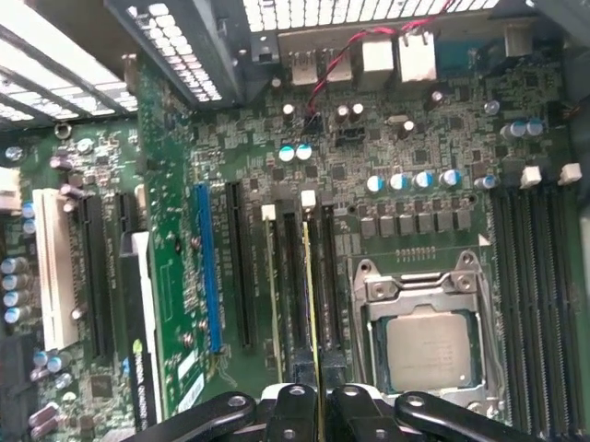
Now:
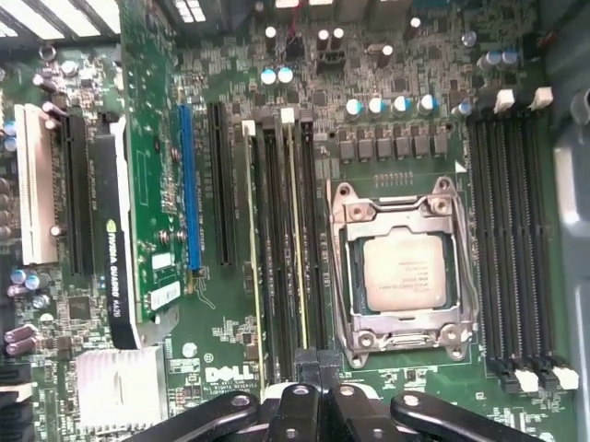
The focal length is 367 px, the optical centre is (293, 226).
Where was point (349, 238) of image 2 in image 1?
[372, 317]
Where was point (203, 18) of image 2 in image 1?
[219, 97]
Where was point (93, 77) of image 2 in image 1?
[109, 154]
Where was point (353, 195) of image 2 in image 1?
[375, 272]
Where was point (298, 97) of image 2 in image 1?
[316, 170]
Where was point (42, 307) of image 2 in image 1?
[65, 386]
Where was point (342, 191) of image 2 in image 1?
[363, 267]
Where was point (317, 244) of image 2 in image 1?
[339, 321]
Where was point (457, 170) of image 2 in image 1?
[481, 244]
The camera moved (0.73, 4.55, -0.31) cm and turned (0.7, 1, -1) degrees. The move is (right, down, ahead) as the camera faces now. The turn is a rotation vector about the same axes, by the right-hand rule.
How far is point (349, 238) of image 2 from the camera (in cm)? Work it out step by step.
In image 1: (372, 317)
Lens distortion: small
Corrected for the turn = (372, 317) rotated by (-0.7, -1, 1) degrees = (364, 323)
Shift in y = 323 − 238 = 85 px
Pixels from centre = 323 − 226 = 97 px
Depth = (focal length × move down − pixels from centre × move ahead) ÷ shift = (367 × 4.55 − 97 × (-0.31)) ÷ 85 = (1669.85 − (-30.07)) ÷ 85 = 1699.92 ÷ 85 = 20.0 cm
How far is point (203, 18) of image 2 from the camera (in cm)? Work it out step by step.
In image 1: (219, 97)
Lens distortion: small
Corrected for the turn = (219, 97) rotated by (-0.7, -1, 1) degrees = (215, 100)
Shift in y = 100 − 18 = 82 px
Pixels from centre = 100 − 226 = -126 px
Depth = (focal length × move down − pixels from centre × move ahead) ÷ shift = (367 × 4.55 − (-126) × (-0.31)) ÷ 82 = (1669.85 − 39.06) ÷ 82 = 1630.79 ÷ 82 = 19.9 cm
